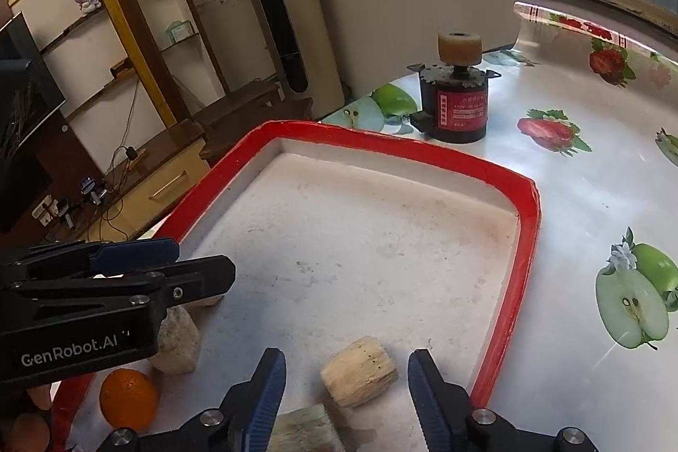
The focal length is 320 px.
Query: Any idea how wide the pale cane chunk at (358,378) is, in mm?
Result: 30 mm
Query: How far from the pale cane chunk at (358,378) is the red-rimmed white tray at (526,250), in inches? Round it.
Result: 4 in
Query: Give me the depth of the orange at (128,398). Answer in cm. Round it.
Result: 12 cm
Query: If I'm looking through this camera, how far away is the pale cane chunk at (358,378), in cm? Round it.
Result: 12 cm
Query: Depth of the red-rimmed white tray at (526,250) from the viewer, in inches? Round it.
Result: 5 in
